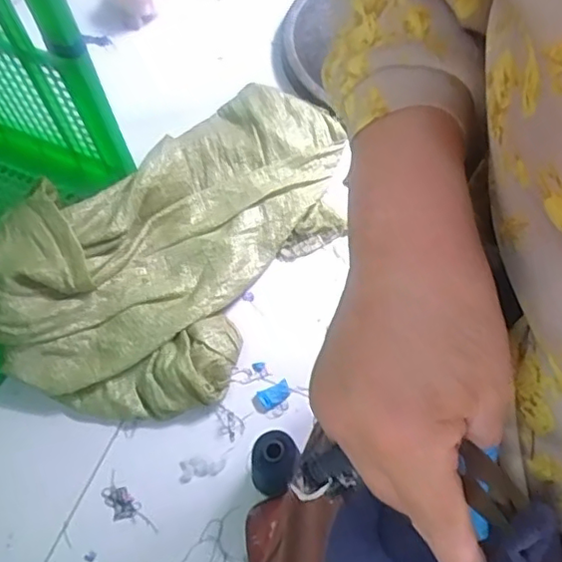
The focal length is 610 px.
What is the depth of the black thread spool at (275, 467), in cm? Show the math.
Edge pixels: (275, 430), (275, 497)
Physical span ≈ 8.0 cm
Apparent span = 497 - 430 = 67 px
Depth = focal length × physical span / apparent span = 610 × 8.0 / 67 = 72.8 cm
